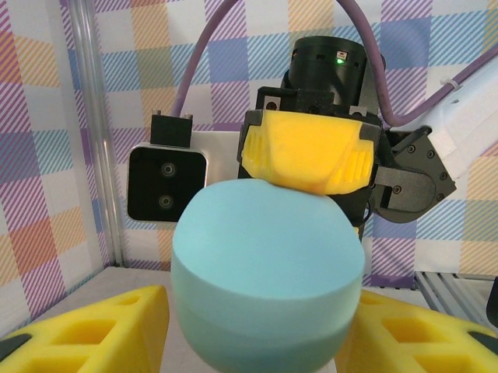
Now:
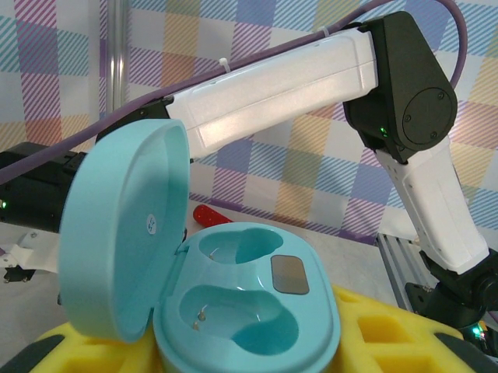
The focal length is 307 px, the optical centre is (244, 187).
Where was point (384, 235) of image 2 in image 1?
[423, 273]
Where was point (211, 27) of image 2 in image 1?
[187, 94]
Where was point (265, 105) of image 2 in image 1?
hidden
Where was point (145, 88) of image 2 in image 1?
hidden
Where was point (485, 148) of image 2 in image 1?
out of view
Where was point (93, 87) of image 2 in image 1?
[81, 177]
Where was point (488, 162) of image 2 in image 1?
out of view
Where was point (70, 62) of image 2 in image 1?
[51, 160]
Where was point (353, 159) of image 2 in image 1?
hidden
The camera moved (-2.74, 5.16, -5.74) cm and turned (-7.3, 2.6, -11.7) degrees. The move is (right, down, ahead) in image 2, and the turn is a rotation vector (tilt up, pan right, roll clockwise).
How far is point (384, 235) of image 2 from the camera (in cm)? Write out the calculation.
Same point in image 1: (423, 273)
Lens distortion: small
Corrected for the turn = (423, 273) rotated by (7.3, -2.6, 11.7) degrees = (383, 262)
Parallax in y = 262 - 235 = 27 px
Pixels from centre = 262 - 187 = 75 px
Depth = (focal length * move down - pixels from centre * move ahead) / parallax = (307 * 5.16 - 75 * (-5.74)) / 27 = (1584.12 - (-430.5)) / 27 = 2014.62 / 27 = 74.6 cm
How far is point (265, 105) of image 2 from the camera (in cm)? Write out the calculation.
Same point in image 1: hidden, so can't triangulate
Estimated depth ≈ 25.6 cm
